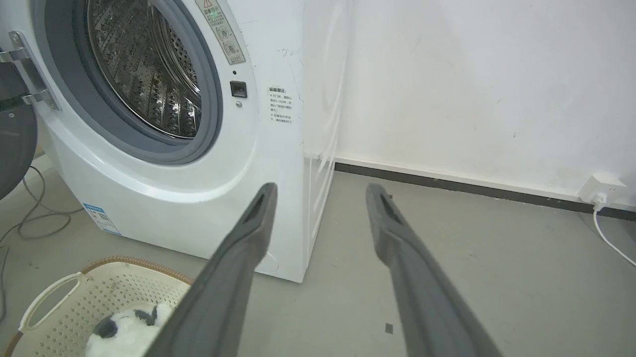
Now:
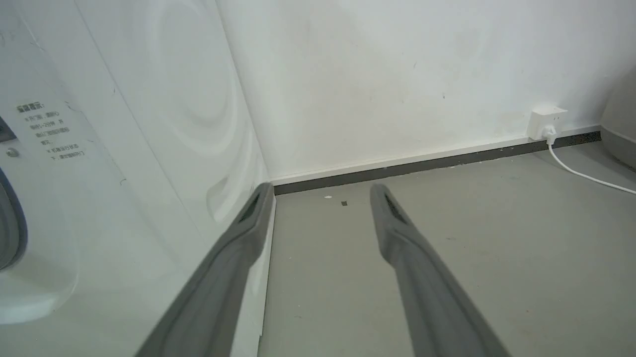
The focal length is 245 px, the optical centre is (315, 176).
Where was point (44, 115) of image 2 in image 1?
[283, 96]
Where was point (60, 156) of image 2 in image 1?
[276, 119]
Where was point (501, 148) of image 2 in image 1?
[548, 198]
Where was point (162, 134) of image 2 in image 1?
[315, 115]
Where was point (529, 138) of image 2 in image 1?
[579, 198]
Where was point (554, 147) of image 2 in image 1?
[599, 214]
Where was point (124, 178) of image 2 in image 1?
[302, 142]
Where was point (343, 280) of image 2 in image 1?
[374, 254]
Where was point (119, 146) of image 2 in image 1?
[306, 122]
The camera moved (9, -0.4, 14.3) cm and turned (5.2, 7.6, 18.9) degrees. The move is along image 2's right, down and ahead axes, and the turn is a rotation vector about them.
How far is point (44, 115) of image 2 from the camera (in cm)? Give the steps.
Same point in image 1: (283, 96)
Lens distortion: too large to triangulate
Estimated depth ≈ 17.1 cm
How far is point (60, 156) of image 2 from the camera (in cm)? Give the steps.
Same point in image 1: (276, 119)
Lens distortion: too large to triangulate
Estimated depth ≈ 18.9 cm
